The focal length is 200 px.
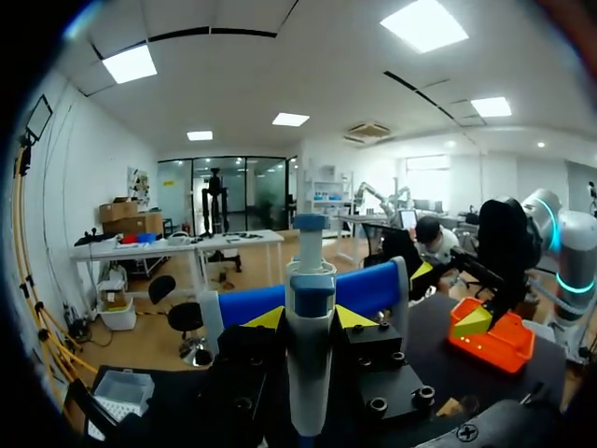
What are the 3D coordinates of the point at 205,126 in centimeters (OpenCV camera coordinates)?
(-206.3, -216.2, 317.5)

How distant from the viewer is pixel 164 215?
4554 mm

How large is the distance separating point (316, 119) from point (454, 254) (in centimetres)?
375.5

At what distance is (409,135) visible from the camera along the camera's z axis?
359.8cm

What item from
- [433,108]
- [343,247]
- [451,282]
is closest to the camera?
[451,282]

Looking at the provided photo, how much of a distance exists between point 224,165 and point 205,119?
2369 mm

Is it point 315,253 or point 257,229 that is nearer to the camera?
point 315,253

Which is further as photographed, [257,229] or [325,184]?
[257,229]

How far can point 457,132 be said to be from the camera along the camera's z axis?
2.551 meters

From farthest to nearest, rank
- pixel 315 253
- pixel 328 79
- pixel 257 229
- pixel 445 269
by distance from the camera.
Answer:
pixel 257 229
pixel 328 79
pixel 445 269
pixel 315 253

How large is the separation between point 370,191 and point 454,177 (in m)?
3.462

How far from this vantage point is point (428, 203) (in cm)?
480.3

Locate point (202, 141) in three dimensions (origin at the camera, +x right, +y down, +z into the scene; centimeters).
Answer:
(-267.4, -234.9, 412.6)

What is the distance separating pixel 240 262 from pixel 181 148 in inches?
159.16

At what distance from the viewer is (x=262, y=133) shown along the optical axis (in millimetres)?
4111

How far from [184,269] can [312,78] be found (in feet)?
11.082

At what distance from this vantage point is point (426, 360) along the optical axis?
0.349 m

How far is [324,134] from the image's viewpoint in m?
4.263

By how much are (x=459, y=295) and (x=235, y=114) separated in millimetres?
4416

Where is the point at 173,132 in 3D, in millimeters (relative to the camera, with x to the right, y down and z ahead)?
(-2841, -2141, 3039)

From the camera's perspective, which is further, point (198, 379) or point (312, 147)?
point (312, 147)

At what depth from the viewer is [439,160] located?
4.445m

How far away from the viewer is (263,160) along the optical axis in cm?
552.0
